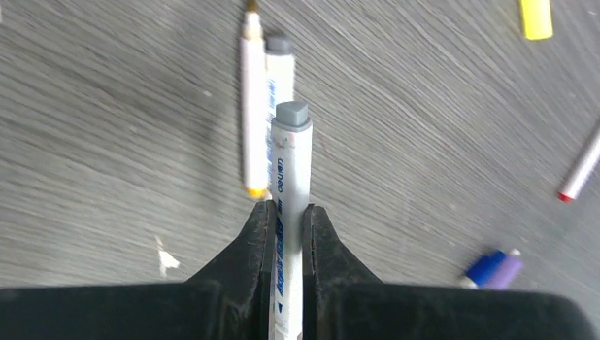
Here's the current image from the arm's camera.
lens-to-spot at (118, 85) distance = 157 mm
depth at the spot at (210, 107) = 177 mm
measured depth of the spot at (160, 60) = 160 mm
farther item, the spot at (90, 132) vs the spot at (296, 222) = the spot at (90, 132)
distance between the spot at (296, 222) and the spot at (210, 107) = 80 mm
